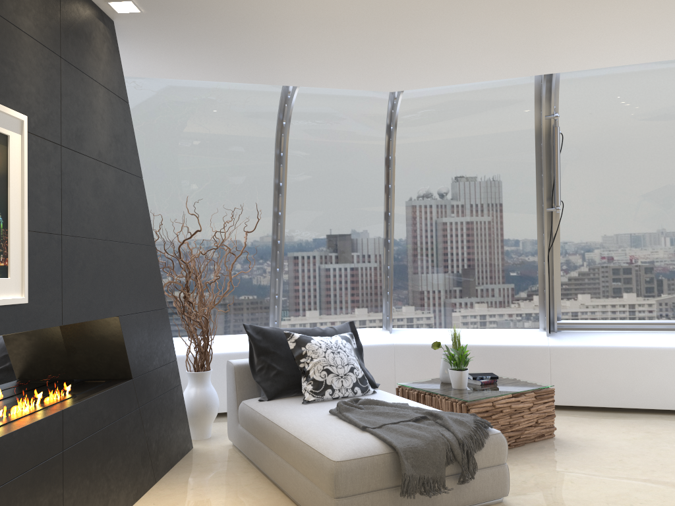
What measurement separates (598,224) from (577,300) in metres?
0.81

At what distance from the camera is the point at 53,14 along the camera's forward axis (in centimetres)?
280

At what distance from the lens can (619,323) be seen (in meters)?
5.83

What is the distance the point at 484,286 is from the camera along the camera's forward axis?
6277 millimetres

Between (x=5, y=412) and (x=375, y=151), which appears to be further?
(x=375, y=151)

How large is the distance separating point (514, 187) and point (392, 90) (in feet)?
6.00

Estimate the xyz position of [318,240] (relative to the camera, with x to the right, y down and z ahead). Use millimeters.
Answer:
(-207, -137, 6229)

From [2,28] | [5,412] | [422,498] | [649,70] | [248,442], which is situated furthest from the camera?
[649,70]

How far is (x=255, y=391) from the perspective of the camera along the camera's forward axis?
15.3ft

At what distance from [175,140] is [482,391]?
360cm

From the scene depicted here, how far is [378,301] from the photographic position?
6.60m

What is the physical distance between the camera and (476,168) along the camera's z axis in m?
5.99

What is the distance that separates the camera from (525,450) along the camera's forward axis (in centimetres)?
444

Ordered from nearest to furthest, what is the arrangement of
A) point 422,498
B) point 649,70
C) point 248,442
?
point 422,498 < point 248,442 < point 649,70

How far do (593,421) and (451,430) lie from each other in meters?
2.55

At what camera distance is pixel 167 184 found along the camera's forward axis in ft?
18.6

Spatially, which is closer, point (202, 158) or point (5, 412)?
point (5, 412)

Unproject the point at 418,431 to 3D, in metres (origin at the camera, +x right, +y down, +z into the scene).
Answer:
(0.46, 1.01, 3.32)

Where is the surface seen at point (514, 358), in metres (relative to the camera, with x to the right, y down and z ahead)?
(1.76, 1.05, 5.80)

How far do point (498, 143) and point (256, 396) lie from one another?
3410 mm

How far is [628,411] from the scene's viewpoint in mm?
5587

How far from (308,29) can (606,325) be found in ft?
13.8

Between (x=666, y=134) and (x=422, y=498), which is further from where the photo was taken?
(x=666, y=134)
